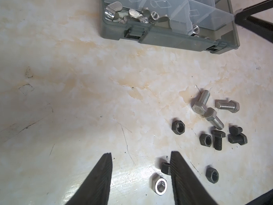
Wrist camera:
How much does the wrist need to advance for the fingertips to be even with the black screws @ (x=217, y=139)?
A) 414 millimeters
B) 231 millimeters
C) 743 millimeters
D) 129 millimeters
D)
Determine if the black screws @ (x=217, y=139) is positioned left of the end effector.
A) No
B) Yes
A)
